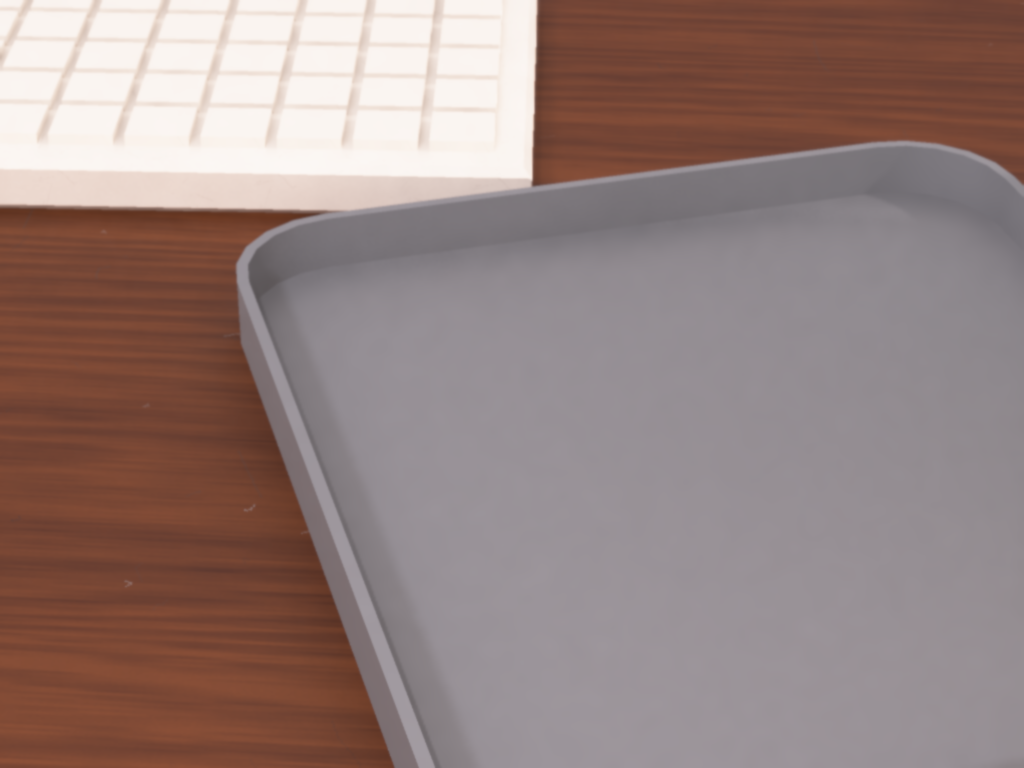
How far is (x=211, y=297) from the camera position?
55.1cm

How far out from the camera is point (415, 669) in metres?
0.434

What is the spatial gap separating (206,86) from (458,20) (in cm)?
7.5

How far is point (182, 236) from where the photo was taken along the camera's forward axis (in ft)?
1.887

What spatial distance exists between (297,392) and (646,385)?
0.251ft

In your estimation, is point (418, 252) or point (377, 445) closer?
point (377, 445)

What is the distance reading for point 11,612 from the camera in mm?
452

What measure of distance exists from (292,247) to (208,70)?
0.088 m

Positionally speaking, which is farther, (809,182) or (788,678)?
(809,182)

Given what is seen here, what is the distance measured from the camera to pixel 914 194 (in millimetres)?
590

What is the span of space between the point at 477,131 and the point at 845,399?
12.9 cm

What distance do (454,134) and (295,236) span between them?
0.192ft

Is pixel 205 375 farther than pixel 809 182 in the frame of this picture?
No

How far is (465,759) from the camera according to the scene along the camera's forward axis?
413 millimetres

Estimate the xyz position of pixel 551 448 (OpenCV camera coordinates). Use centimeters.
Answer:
(0.8, 1.4, 49.4)

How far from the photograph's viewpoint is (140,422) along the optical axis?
1.662 ft

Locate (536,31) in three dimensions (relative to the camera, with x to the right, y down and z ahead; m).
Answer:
(0.007, -0.102, 0.677)

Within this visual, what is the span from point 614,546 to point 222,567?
0.255 feet

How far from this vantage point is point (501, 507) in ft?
1.564

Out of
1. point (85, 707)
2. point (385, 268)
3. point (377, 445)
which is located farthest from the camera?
point (385, 268)

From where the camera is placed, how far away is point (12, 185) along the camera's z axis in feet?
1.905

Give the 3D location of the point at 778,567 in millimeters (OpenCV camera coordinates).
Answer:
(52, 36, 461)

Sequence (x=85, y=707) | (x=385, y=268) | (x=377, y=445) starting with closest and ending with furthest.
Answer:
1. (x=85, y=707)
2. (x=377, y=445)
3. (x=385, y=268)
